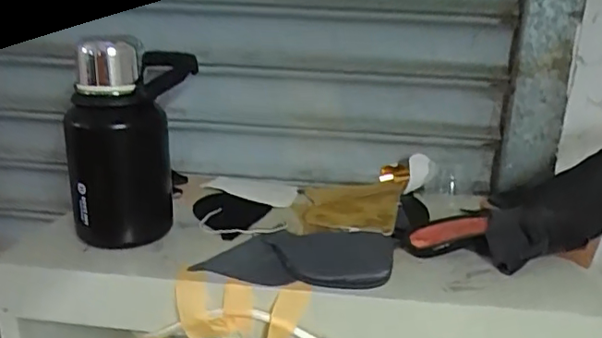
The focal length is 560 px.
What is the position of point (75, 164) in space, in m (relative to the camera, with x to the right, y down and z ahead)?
(-0.232, -0.004, 0.580)

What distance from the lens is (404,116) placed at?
767mm

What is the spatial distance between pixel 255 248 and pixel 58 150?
15.17 inches

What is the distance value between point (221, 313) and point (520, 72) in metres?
0.47

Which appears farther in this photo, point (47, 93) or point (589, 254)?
point (47, 93)

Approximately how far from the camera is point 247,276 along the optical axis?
528mm

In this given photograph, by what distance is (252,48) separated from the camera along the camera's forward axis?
723 mm

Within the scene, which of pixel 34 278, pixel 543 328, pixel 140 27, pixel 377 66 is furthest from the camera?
pixel 140 27

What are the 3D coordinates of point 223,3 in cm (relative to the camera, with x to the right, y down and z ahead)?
(-9.5, -20.4, 69.6)

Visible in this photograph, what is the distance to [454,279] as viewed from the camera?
516mm

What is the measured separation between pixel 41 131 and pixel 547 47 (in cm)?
68.9

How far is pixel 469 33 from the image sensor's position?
0.73 meters

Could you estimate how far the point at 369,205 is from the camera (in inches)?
27.38

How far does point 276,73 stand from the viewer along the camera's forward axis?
28.82 inches

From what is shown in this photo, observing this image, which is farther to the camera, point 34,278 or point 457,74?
point 457,74

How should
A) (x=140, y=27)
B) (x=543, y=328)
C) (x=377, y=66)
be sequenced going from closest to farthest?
(x=543, y=328) < (x=377, y=66) < (x=140, y=27)

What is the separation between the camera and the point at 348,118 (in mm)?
765

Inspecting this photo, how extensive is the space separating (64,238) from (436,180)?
0.56 meters

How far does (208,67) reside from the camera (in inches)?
29.36

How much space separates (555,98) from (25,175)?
0.75m

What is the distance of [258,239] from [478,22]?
1.237ft

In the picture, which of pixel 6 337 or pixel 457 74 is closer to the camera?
pixel 6 337

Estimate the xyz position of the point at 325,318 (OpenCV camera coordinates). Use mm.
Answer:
(22, 132, 501)
